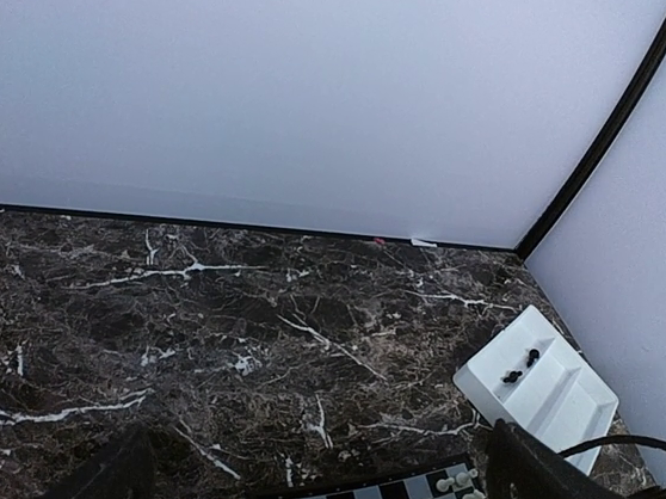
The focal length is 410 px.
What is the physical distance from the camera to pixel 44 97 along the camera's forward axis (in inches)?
16.50

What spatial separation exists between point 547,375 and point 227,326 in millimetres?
556

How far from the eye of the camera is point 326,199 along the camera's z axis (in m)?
0.699

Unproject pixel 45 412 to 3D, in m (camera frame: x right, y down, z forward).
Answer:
(-0.290, 0.170, 0.324)

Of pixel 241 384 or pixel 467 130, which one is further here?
pixel 467 130

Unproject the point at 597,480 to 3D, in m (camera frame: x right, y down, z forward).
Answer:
(0.441, 0.381, 0.507)

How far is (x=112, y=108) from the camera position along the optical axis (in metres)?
0.469

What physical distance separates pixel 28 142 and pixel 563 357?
38.01 inches

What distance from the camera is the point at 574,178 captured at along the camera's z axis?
851 mm

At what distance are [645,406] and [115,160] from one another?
1.089 m

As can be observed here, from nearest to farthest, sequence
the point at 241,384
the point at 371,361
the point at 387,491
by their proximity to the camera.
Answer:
1. the point at 387,491
2. the point at 241,384
3. the point at 371,361

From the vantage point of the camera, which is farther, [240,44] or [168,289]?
[168,289]

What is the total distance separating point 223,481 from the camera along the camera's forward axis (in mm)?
357

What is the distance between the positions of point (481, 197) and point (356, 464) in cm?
59.7

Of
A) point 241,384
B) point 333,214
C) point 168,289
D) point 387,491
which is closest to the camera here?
point 387,491

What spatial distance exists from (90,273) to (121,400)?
18.4 cm

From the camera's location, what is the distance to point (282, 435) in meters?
0.421

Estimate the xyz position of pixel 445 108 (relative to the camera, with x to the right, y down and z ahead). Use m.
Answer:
(0.188, -0.231, 0.632)

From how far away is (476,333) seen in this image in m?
0.669

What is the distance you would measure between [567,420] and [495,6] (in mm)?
680

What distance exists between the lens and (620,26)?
59.0 cm

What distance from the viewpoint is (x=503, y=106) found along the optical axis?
0.660m

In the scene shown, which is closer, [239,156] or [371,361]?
[371,361]
